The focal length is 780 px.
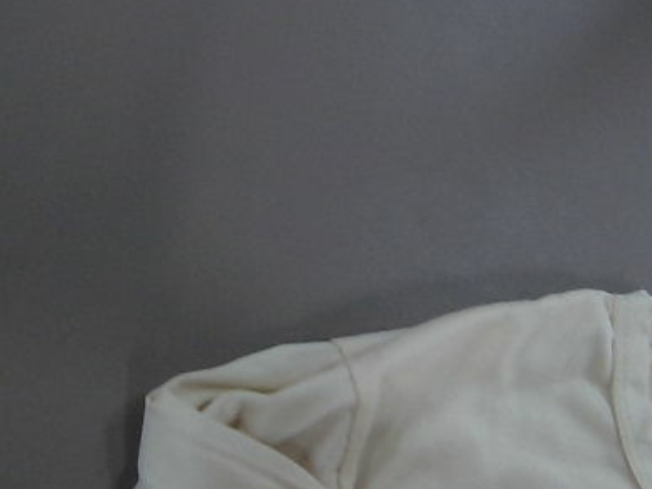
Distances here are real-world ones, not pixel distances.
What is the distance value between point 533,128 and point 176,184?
14.8 centimetres

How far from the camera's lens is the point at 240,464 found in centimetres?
24.8

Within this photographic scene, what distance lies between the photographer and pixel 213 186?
0.27 m

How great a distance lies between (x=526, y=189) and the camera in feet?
1.02

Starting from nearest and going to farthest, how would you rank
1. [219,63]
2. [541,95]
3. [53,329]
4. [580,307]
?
[53,329] < [219,63] < [580,307] < [541,95]

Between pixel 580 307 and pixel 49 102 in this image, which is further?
pixel 580 307

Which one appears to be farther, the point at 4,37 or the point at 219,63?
the point at 219,63

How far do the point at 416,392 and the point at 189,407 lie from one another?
0.259 feet

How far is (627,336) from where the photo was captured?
307 millimetres

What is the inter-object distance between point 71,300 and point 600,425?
19.5cm

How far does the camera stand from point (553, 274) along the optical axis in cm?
30.5

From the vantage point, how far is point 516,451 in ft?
0.92

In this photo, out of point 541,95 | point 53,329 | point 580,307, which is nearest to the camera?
point 53,329

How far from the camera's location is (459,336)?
0.28 m

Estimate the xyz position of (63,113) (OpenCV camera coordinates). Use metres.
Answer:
(-0.086, -0.043, 0.256)

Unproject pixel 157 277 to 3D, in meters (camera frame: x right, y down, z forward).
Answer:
(-0.055, 0.011, 0.254)

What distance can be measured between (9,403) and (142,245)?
6.2cm

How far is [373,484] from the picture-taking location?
0.26 meters

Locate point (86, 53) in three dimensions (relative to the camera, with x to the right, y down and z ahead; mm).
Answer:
(-81, -65, 264)

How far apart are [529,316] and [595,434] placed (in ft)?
0.16

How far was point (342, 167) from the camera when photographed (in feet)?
0.94

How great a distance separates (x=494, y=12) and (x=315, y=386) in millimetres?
174
